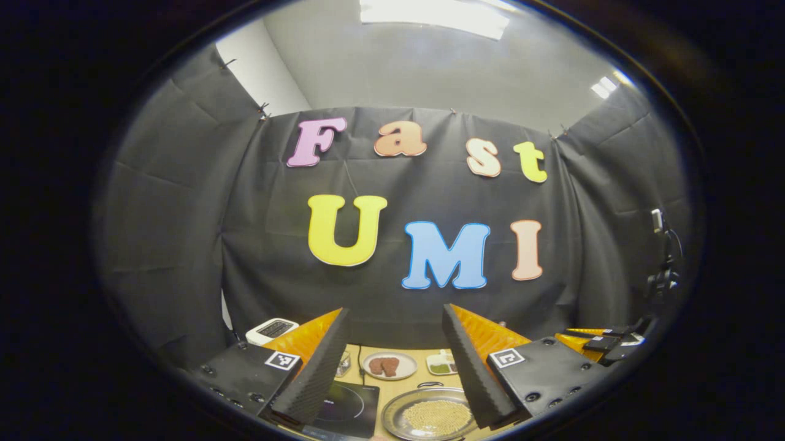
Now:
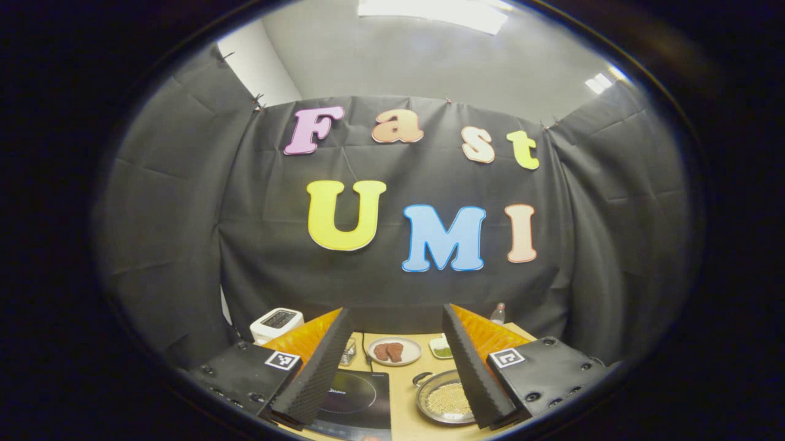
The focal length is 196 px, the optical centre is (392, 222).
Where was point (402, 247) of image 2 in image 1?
[402, 264]
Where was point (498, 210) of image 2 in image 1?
[504, 226]
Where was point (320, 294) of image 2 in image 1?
[318, 307]
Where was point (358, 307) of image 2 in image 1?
[356, 321]
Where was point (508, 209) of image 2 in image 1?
[513, 225]
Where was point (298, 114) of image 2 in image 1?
[301, 125]
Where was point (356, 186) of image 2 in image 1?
[356, 201]
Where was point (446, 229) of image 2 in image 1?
[448, 246]
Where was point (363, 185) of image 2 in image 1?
[364, 201]
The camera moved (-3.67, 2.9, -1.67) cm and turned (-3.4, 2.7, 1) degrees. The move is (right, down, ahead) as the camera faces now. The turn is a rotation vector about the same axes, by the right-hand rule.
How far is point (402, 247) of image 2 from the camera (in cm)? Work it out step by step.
Same point in image 1: (402, 264)
Lens distortion: small
Corrected for the turn = (402, 264) rotated by (3.4, -2.7, -1) degrees = (393, 252)
Parallax in x = 393 - 402 = -9 px, too small to triangulate
Estimated depth: about 84.4 cm
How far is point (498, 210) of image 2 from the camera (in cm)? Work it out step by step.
Same point in image 1: (504, 226)
Lens distortion: too large to triangulate
Estimated depth: about 88.7 cm
